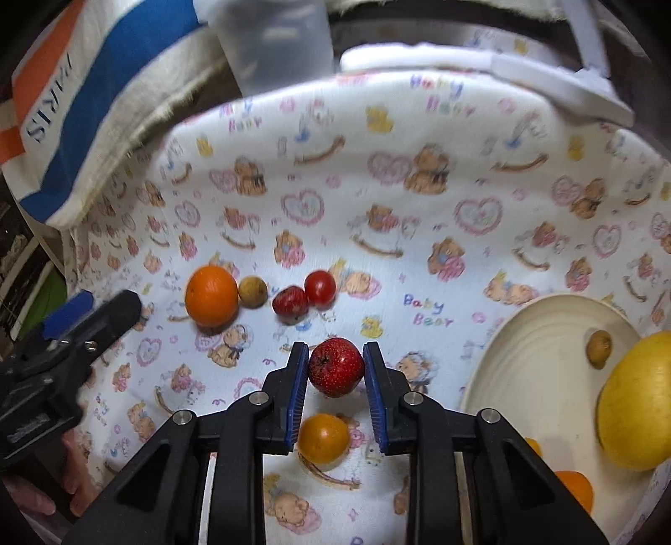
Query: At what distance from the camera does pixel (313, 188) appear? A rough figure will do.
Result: It's about 0.18 m away.
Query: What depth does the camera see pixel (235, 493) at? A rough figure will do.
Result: 0.04 m.
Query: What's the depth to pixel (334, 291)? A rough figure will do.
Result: About 0.19 m.
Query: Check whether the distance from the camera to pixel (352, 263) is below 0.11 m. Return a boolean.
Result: false
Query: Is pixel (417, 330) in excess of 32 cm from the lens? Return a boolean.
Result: false
